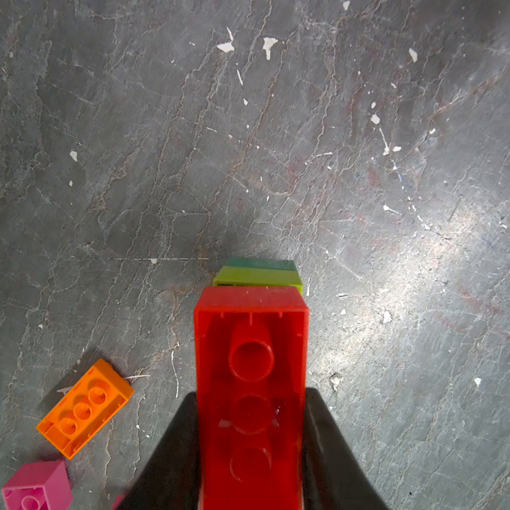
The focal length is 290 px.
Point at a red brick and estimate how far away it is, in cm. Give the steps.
Pixel: (251, 359)
Endpoints: (197, 401), (304, 401)
Span in pixels = 304 - 197 = 107 px
Real span: about 3.0 cm
Distance from the camera = focal length * real span / span in pixels = 290 * 3.0 / 107 = 8.1 cm
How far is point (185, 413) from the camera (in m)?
0.084
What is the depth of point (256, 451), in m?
0.079
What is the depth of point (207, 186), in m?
0.177
